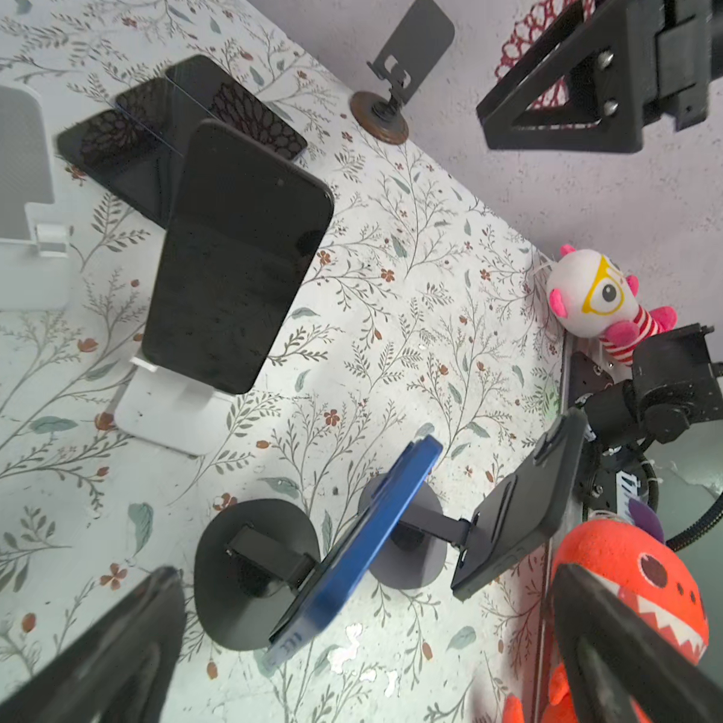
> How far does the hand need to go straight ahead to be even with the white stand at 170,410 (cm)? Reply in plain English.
Moving straight along its axis, the tool tip reaches the level of the white stand at 170,410 after 17.3 cm.
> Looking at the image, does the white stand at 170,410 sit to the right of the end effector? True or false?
false
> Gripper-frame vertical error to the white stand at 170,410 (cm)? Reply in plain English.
The up/down move of the end effector in its own frame that lines it up with the white stand at 170,410 is 6.6 cm down.
